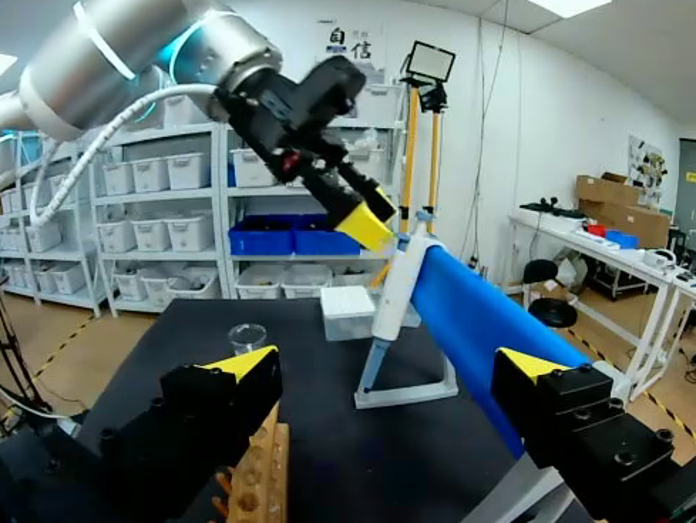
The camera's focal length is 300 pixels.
closer: the surface at column 578, row 285 or the surface at column 588, row 231: surface at column 588, row 231
closer: the surface at column 382, row 114 or the surface at column 436, row 348: surface at column 436, row 348
closer: the surface at column 373, row 174 or the surface at column 211, row 37: surface at column 211, row 37
distance camera to the surface at column 615, row 325 (meters): 1.44
